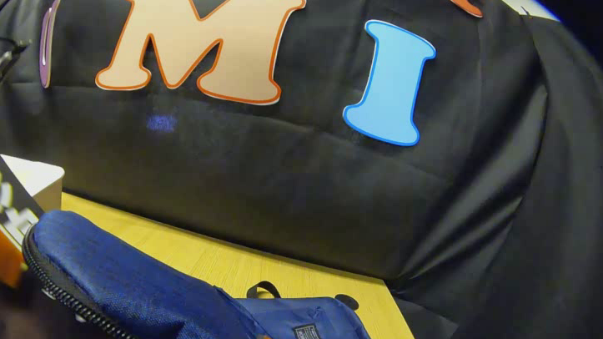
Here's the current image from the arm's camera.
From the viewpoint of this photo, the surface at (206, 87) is 463 mm away.
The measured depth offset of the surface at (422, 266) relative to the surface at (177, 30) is 165 mm.
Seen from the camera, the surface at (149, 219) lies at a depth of 529 mm.
